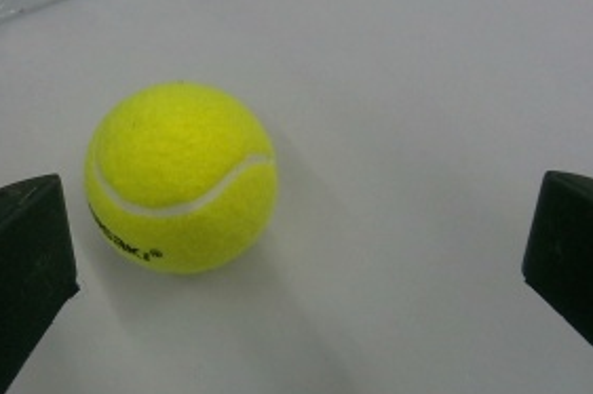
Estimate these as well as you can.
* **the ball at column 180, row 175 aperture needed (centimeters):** 6
